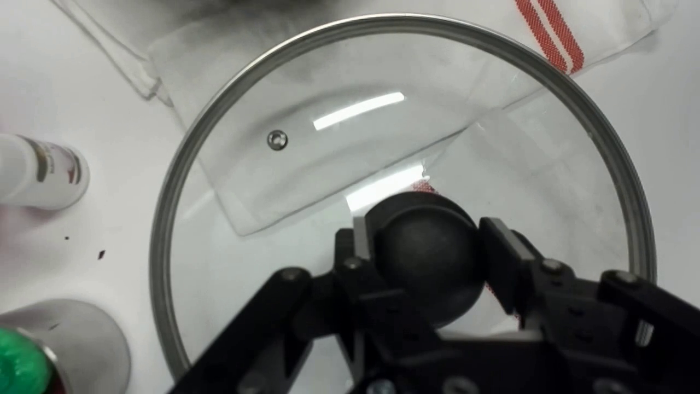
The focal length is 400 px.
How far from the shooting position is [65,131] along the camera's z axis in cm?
28.1

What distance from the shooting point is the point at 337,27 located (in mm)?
217

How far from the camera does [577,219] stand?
28.8cm

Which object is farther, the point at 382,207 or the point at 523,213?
the point at 523,213

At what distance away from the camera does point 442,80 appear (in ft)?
0.944

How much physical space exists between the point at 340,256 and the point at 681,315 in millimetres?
95

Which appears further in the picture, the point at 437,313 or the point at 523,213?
the point at 523,213

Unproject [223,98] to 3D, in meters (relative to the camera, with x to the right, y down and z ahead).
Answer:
(-0.066, -0.052, 0.208)

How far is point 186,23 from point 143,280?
0.597 feet

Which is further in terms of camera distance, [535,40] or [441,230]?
[535,40]

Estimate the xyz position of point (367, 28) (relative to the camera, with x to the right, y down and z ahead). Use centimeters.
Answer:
(0.9, -9.3, 21.9)

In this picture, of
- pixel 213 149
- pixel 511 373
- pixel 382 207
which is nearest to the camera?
pixel 511 373

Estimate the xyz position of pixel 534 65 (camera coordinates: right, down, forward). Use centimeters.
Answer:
(10.1, -7.3, 22.1)

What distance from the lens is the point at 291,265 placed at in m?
0.282

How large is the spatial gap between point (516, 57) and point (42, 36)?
0.318 meters

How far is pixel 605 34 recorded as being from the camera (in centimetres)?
29.4

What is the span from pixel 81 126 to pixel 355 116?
0.629ft

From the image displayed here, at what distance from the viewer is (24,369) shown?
0.673 ft

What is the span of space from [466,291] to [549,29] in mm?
234

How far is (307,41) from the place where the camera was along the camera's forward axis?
216 mm

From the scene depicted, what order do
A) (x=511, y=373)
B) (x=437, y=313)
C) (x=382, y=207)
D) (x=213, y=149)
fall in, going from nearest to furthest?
(x=511, y=373) → (x=437, y=313) → (x=382, y=207) → (x=213, y=149)

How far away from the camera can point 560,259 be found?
28.6 centimetres

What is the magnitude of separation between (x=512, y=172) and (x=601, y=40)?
119 millimetres
